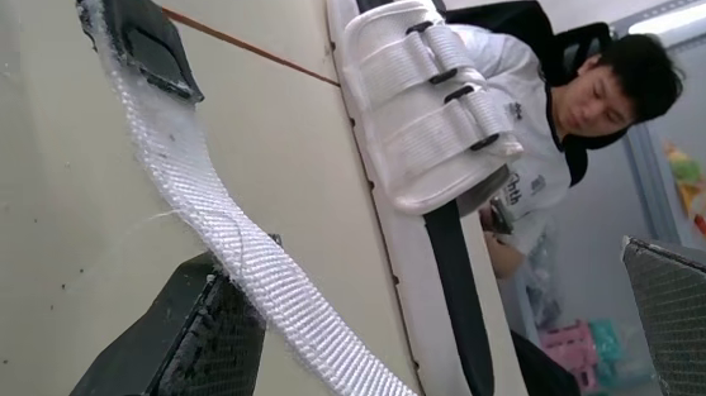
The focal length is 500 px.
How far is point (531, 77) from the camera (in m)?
1.129
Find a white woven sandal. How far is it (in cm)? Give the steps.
Location: (435, 141)
Opposite edges: (371, 192), (521, 152)
Span in the image = sqrt((521 - 371)^2 + (192 - 152)^2) = 155 px
True span ≈ 8.4 cm
Distance = focal length * true span / span in the image = 500 * 8.4 / 155 = 27.1 cm
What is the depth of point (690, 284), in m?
0.079
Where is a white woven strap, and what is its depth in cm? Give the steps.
Location: (432, 52)
Opposite edges: (363, 82), (462, 42)
Span in the image = sqrt((462 - 363)^2 + (82 - 42)^2) = 107 px
True span ≈ 5.9 cm
Distance = focal length * true span / span in the image = 500 * 5.9 / 107 = 27.6 cm
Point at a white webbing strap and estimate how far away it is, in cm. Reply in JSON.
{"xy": [165, 128], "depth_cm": 8.1}
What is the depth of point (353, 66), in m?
0.272
